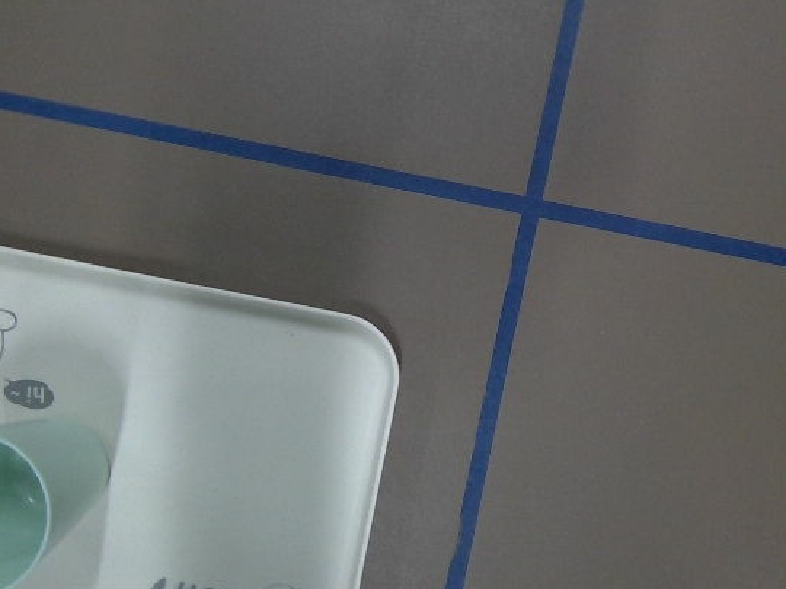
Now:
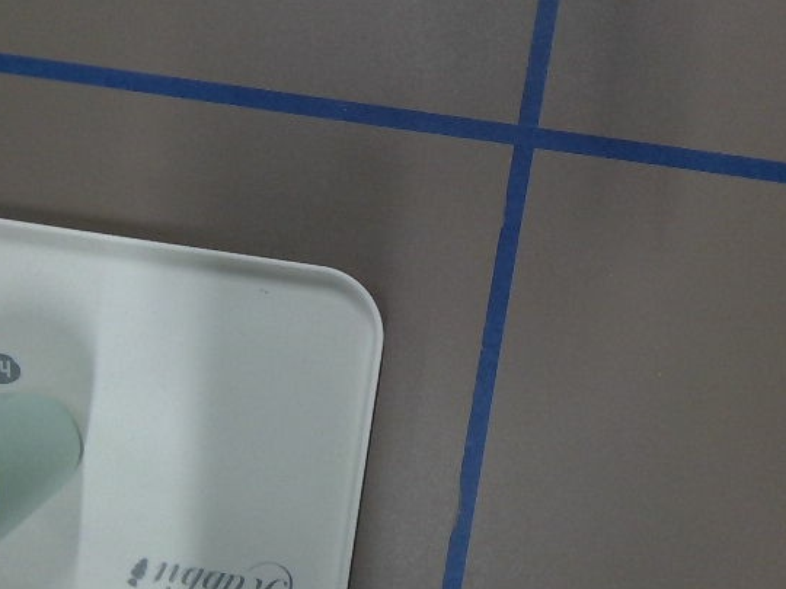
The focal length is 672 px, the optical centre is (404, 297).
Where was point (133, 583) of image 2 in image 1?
out of view
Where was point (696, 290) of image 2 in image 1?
[675, 349]
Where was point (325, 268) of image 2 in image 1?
[348, 315]
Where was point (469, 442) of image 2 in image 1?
[470, 478]
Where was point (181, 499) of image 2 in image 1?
[201, 523]
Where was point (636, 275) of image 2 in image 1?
[624, 334]
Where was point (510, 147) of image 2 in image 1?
[517, 215]
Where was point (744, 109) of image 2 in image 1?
[722, 194]
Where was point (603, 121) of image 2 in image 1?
[601, 197]
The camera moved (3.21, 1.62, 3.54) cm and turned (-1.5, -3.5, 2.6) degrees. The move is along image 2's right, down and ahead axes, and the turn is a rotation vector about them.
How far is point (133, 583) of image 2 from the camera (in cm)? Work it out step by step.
In image 1: out of view, so can't triangulate
Depth: about 35.7 cm
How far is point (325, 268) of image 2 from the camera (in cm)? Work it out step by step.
In image 1: (348, 315)
Lens distortion: small
With the camera's turn undone = (348, 315) rotated by (1.5, 3.5, -2.6) degrees = (390, 299)
Parallax in x = 390 - 325 = 65 px
Pixels from centre = 390 - 404 = -14 px
Depth = (focal length * move right - pixels from centre * move ahead) / parallax = (672 * 3.21 - (-14) * 3.54) / 65 = (2157.12 - (-49.56)) / 65 = 2206.68 / 65 = 33.9 cm
